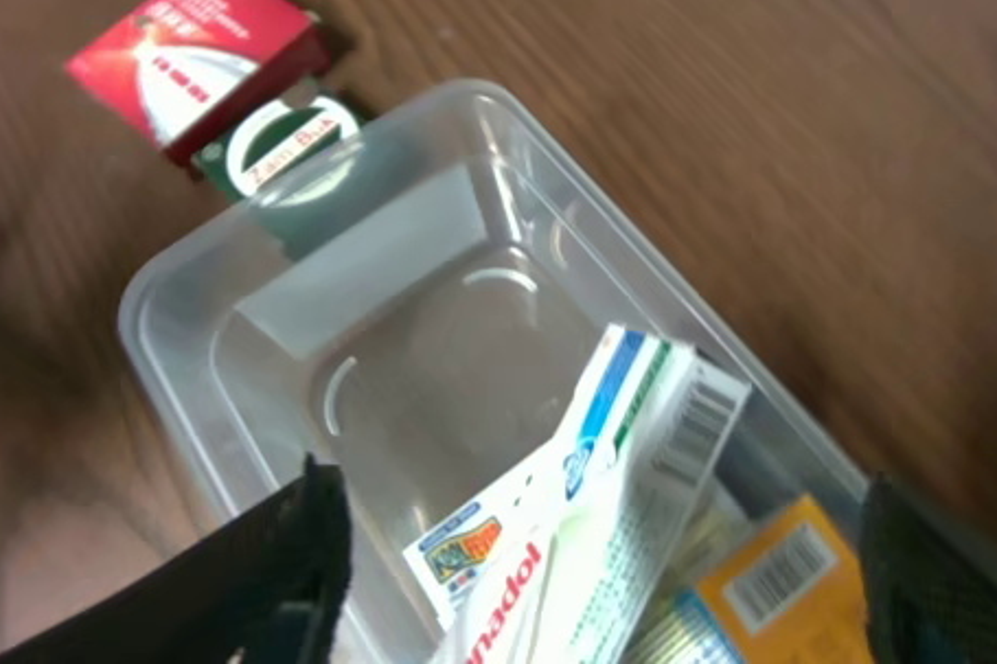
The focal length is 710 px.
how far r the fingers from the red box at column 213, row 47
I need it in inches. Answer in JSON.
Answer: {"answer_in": 12.2}
